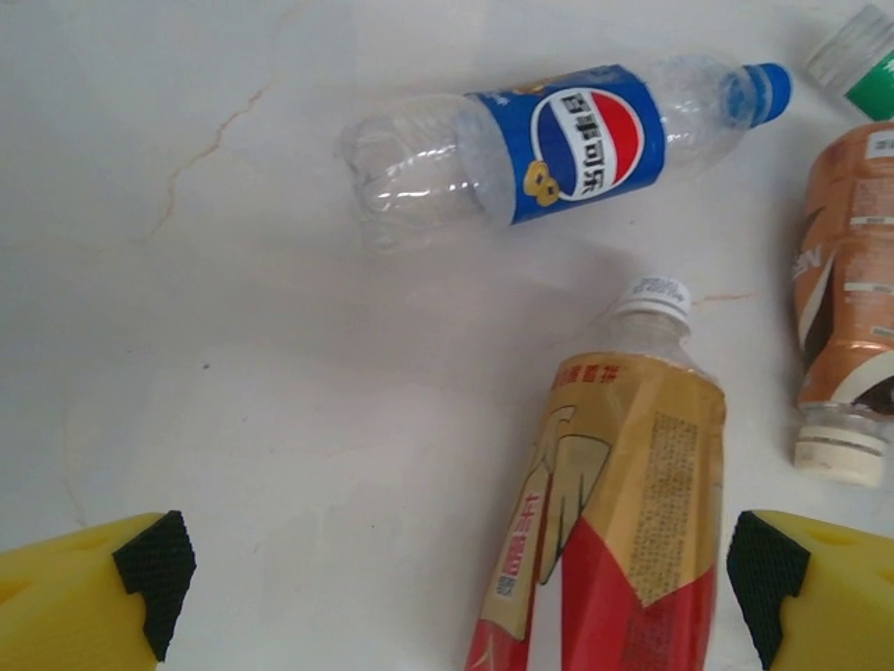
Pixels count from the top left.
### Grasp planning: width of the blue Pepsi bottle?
0.057 metres

